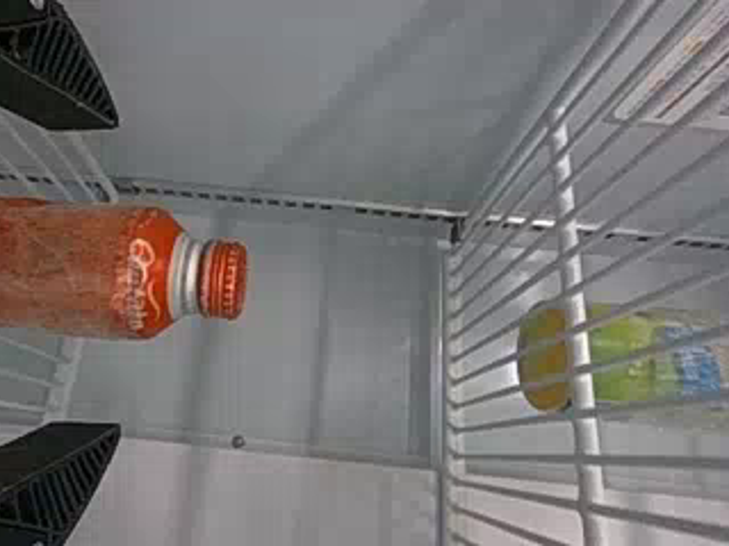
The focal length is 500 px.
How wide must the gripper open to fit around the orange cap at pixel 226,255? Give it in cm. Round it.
That'd be about 2 cm.
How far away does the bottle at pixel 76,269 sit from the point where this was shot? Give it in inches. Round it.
8 in, roughly.
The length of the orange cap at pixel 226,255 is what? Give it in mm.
Looks like 35 mm.
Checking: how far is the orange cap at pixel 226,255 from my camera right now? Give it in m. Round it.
The camera is 0.23 m from the orange cap at pixel 226,255.
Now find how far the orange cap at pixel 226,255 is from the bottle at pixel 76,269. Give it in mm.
About 65 mm.
